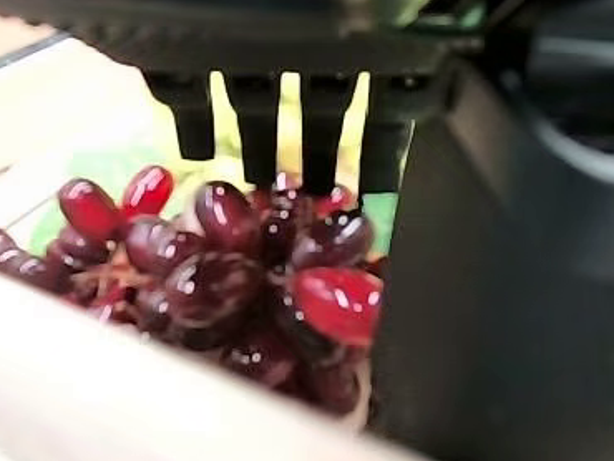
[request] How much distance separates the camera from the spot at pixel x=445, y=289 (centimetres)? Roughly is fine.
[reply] The camera is 7cm from the spot at pixel x=445, y=289.
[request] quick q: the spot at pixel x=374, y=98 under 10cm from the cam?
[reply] Yes
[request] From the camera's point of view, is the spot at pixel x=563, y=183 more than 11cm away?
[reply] No
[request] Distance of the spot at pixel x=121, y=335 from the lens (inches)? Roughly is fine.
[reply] Close to 3in.
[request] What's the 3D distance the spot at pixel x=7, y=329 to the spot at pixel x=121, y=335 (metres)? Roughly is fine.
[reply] It comes to 0.02m.
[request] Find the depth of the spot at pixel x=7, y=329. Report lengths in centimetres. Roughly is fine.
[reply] 9cm, roughly.
